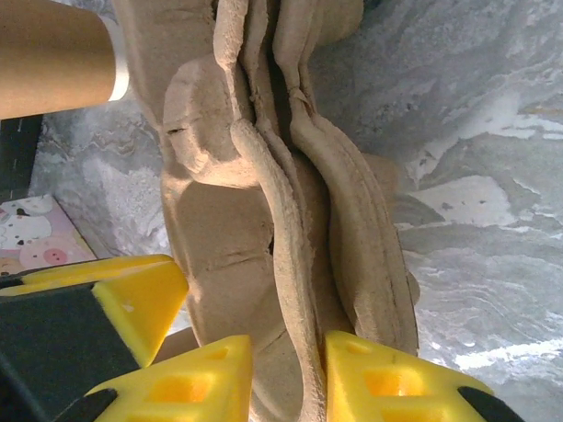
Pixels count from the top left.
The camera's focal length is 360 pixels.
sensor-to-point at (x=536, y=47) distance ... 11.3 centimetres
the point at (x=213, y=86)/the layered carrier rims at (x=291, y=241) closer to camera ... the layered carrier rims at (x=291, y=241)
the point at (x=483, y=146) camera range ... 12.9 centimetres
camera-to-point at (x=210, y=165) distance ... 11.3 centimetres
the point at (x=154, y=231) camera depth ... 30.7 centimetres
depth of the point at (x=534, y=234) ... 12.5 centimetres
true distance the layered carrier rims at (x=291, y=241) to the point at (x=534, y=234) ... 9.6 centimetres
